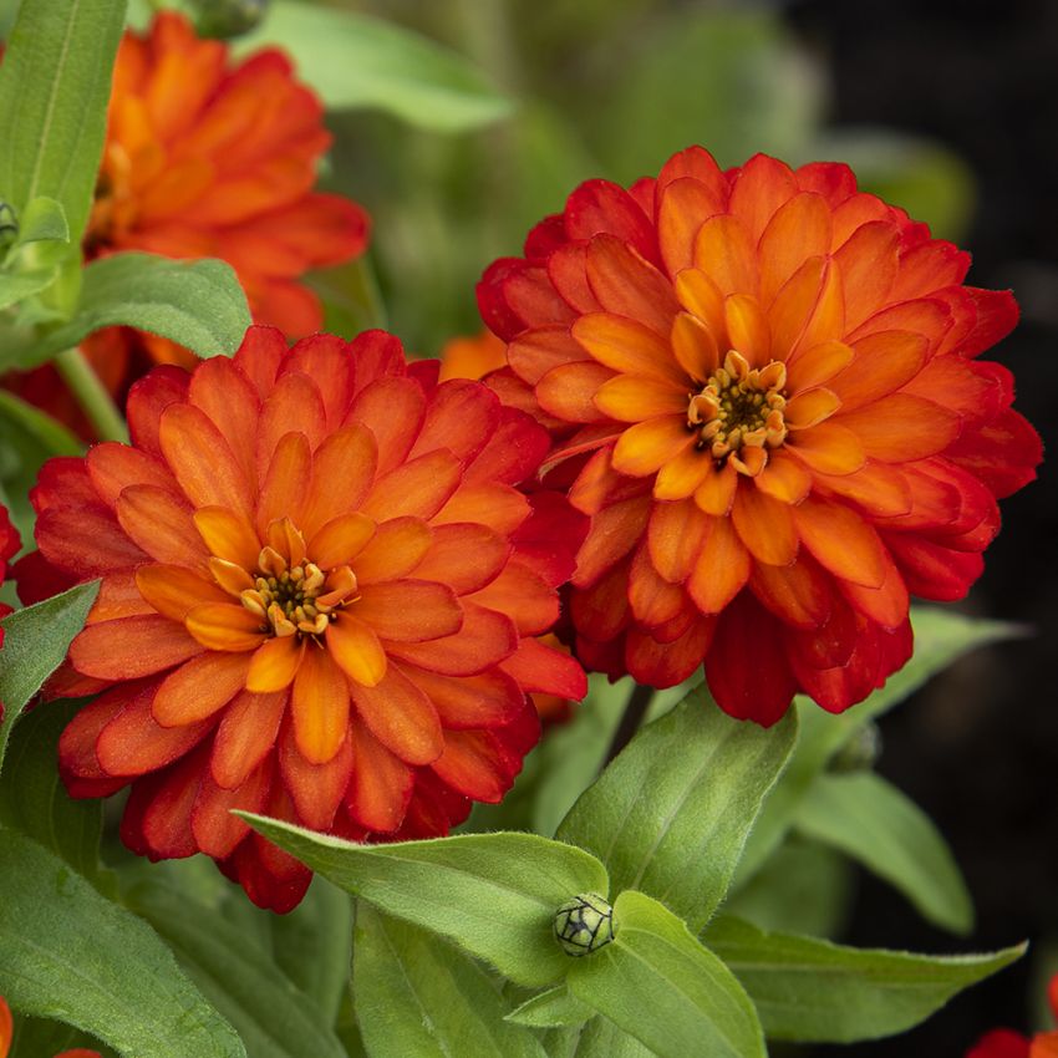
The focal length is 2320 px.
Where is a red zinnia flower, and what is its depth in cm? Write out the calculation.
Location: (758, 422)
Edges: (659, 178), (873, 686)
Size in the image = sqrt((873 - 659)^2 + (686 - 178)^2) = 551 px
True size: about 5.8 cm
Distance from the camera = focal length * true size / size in the image = 2320 * 5.8 / 551 = 24.4 cm
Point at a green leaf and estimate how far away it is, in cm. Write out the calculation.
Location: (461, 889)
Edges: (239, 814), (605, 891)
Size in the image = sqrt((605 - 239)^2 + (891 - 814)^2) = 374 px
True size: about 3.9 cm
Distance from the camera = focal length * true size / size in the image = 2320 * 3.9 / 374 = 24.2 cm
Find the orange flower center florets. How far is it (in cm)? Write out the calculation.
Location: (739, 407)
Edges: (700, 448), (783, 364)
Size in the image = sqrt((783 - 700)^2 + (448 - 364)^2) = 118 px
True size: about 1.3 cm
Distance from the camera = focal length * true size / size in the image = 2320 * 1.3 / 118 = 25.6 cm
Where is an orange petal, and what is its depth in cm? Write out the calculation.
Location: (131, 647)
Edges: (70, 655), (197, 642)
Size in the image = sqrt((197 - 70)^2 + (655 - 642)^2) = 128 px
True size: about 1.3 cm
Distance from the camera = focal length * true size / size in the image = 2320 * 1.3 / 128 = 23.6 cm
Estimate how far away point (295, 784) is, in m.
0.232
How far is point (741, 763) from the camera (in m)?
0.257
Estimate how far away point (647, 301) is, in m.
0.247
